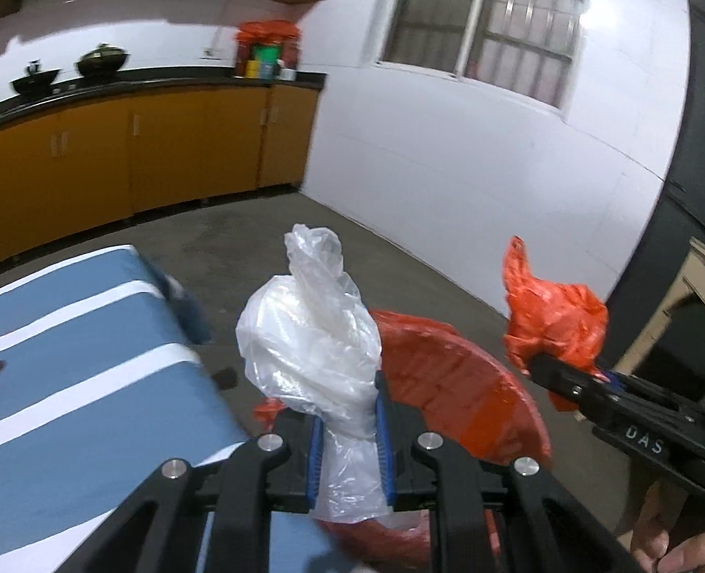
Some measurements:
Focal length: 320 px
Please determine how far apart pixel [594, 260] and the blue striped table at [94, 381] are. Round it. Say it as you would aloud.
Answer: one hundred fifty centimetres
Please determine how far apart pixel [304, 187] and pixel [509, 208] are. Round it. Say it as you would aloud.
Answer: one hundred thirty-nine centimetres
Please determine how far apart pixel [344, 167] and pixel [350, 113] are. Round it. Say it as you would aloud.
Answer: thirty-five centimetres
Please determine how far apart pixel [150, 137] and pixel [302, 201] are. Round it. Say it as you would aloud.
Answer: one hundred nine centimetres
